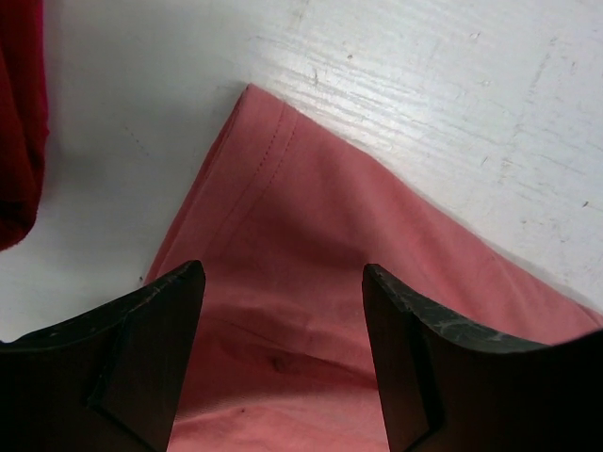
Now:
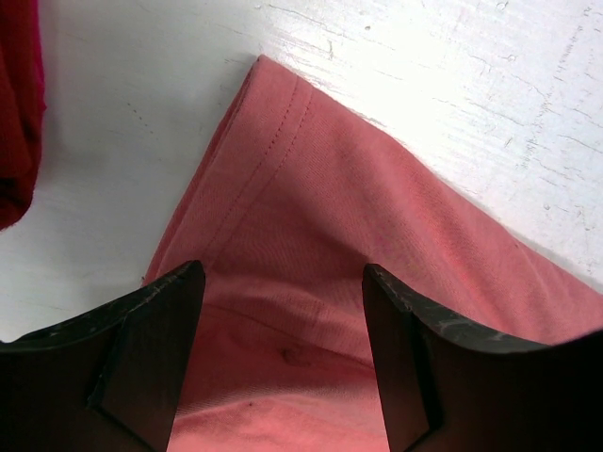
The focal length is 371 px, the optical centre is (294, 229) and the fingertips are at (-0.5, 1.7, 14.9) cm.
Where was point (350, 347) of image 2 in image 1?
[338, 356]
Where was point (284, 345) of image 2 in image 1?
[274, 354]
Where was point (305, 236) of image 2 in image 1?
[293, 251]
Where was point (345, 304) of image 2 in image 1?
[332, 315]
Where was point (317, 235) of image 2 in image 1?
[305, 250]
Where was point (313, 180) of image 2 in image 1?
[299, 199]
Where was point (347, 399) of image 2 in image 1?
[334, 406]
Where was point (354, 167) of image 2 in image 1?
[338, 187]
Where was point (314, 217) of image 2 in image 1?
[301, 234]
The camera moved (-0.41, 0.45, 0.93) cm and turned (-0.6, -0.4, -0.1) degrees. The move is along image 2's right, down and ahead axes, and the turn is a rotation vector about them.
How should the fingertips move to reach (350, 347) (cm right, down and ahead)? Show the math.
In image 1: (338, 356)
Lens distortion: small, but there's too little parallax to triangulate reliably
Estimated depth ≈ 17.4 cm
Right of the camera = (x − centre x) × depth / focal length = (350 − 294) × 17.4 / 371 = 2.6 cm
Down from the camera = (y − centre y) × depth / focal length = (347 − 229) × 17.4 / 371 = 5.5 cm
Offset = (right, down, depth) − fingertips = (2.6, 5.5, 17.4) − (-0.5, 1.7, 14.9) = (3.1, 3.8, 2.5) cm
Between the fingers? no
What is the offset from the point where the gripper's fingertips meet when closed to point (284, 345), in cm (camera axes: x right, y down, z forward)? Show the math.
In image 1: (274, 354)
Lens distortion: small
With the camera's turn undone = (274, 354) rotated by (0.6, 0.4, 0.1) degrees = (276, 350)
Parallax in x = 276 − 284 = -8 px, too small to triangulate
Estimated depth ≈ 17.0 cm
Right of the camera = (x − centre x) × depth / focal length = (284 − 294) × 17.0 / 371 = -0.5 cm
Down from the camera = (y − centre y) × depth / focal length = (345 − 229) × 17.0 / 371 = 5.3 cm
Offset = (right, down, depth) − fingertips = (-0.5, 5.3, 17.0) − (-0.5, 1.7, 14.9) = (0.0, 3.6, 2.1) cm
Between the fingers? no
